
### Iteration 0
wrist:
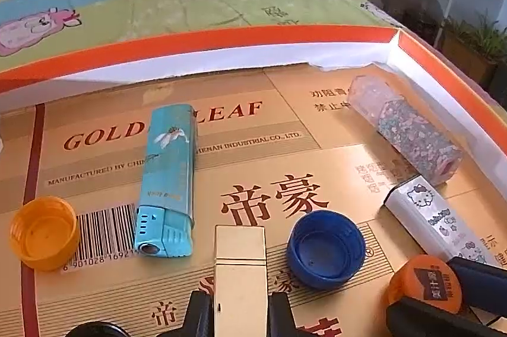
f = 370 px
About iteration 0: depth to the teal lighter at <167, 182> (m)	0.149
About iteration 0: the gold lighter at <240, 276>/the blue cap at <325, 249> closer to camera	gold lighter

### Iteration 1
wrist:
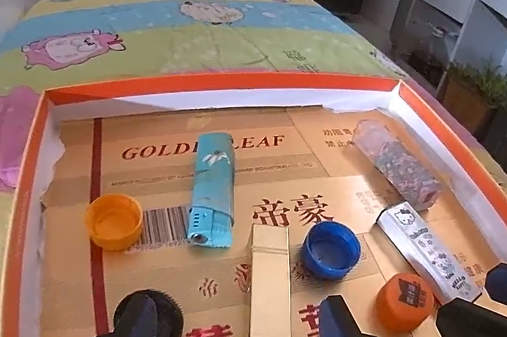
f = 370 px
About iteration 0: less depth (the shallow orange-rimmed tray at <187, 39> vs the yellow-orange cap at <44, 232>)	yellow-orange cap
